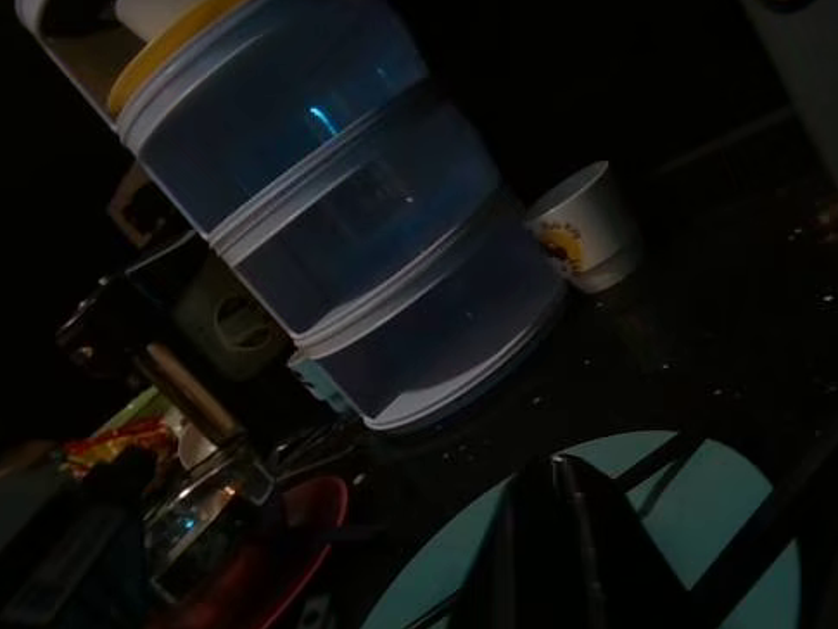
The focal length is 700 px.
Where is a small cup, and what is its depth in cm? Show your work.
Pixel: (584, 225)
Opposite edges: (552, 257), (624, 209)
Span in pixels = √((624 - 552)² + (257 - 209)²) = 87 px
Actual span ≈ 6.8 cm
Depth = focal length × actual span / span in pixels = 700 × 6.8 / 87 = 54.7 cm
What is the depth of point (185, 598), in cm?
45.0
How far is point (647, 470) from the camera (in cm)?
30.4
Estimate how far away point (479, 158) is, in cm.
57.8
